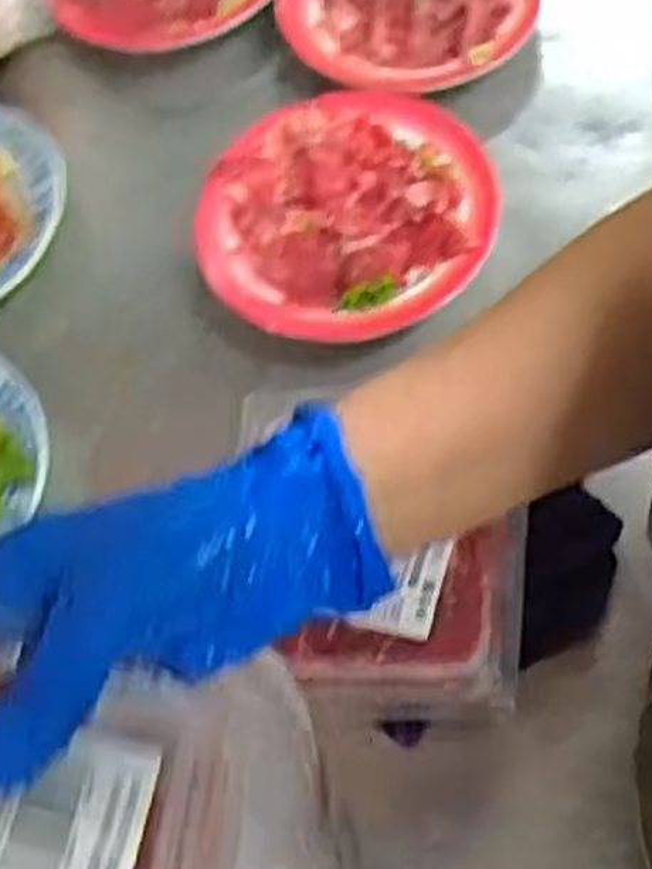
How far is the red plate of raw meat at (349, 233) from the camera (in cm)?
64.8
